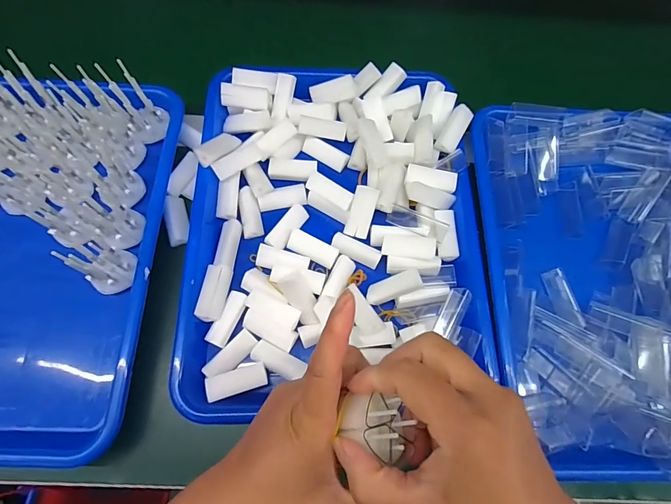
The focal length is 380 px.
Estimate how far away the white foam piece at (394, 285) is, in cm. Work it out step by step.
Edge pixels: (366, 298), (420, 276)
Real size ≈ 4.8 cm
Apparent size = sqrt((420 - 366)^2 + (298 - 276)^2) = 58 px
Depth = focal length * real size / apparent size = 380 * 4.8 / 58 = 31.4 cm
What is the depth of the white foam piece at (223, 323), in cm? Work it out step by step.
Edge pixels: (241, 292), (213, 345)
Real size ≈ 4.8 cm
Apparent size = sqrt((241 - 213)^2 + (345 - 292)^2) = 60 px
Depth = focal length * real size / apparent size = 380 * 4.8 / 60 = 30.4 cm
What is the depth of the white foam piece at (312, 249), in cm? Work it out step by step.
Edge pixels: (289, 236), (335, 260)
Real size ≈ 4.6 cm
Apparent size = sqrt((335 - 289)^2 + (260 - 236)^2) = 52 px
Depth = focal length * real size / apparent size = 380 * 4.6 / 52 = 33.6 cm
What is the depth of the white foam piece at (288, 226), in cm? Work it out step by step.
Edge pixels: (303, 206), (271, 246)
Real size ≈ 4.7 cm
Apparent size = sqrt((303 - 271)^2 + (246 - 206)^2) = 51 px
Depth = focal length * real size / apparent size = 380 * 4.7 / 51 = 35.0 cm
